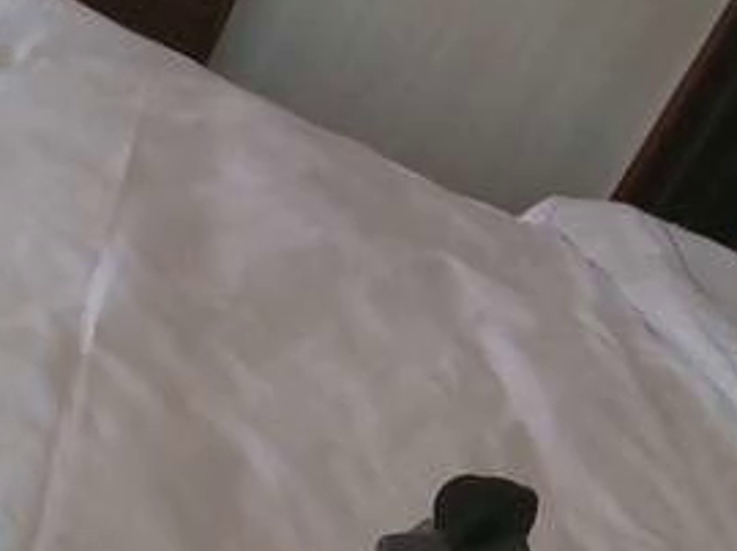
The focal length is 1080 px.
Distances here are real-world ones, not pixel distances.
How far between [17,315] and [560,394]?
1.694 feet

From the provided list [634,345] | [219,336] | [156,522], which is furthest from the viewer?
[634,345]

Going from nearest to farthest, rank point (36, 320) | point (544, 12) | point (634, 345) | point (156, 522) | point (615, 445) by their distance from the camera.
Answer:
point (156, 522) → point (36, 320) → point (615, 445) → point (634, 345) → point (544, 12)

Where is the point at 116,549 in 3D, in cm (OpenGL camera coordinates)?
(-11.9, -13.0, -50.7)

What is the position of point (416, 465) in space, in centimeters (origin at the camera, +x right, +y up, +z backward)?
(3.3, -13.2, -74.6)

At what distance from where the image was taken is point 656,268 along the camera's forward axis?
157.3 cm

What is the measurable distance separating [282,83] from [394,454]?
2.901 meters

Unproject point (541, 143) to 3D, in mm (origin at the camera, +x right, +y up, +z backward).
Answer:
(605, 461, -3754)

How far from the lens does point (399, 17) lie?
350.9 cm

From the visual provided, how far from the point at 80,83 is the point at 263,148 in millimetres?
225

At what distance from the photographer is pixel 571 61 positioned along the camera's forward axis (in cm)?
365.5

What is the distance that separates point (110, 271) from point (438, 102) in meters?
2.956

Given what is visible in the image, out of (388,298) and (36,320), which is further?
(388,298)

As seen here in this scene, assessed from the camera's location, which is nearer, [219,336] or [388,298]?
[219,336]

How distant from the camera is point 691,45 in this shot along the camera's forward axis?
12.141 feet

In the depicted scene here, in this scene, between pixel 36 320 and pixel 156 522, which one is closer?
pixel 156 522

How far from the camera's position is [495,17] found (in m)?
3.555

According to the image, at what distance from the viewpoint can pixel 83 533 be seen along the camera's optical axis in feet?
1.656

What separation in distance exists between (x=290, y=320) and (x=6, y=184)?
0.243 m

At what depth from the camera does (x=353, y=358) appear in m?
0.867

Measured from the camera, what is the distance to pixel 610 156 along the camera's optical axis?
381.8 centimetres

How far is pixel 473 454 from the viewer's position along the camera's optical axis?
801 millimetres

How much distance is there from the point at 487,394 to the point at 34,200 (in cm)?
40.7
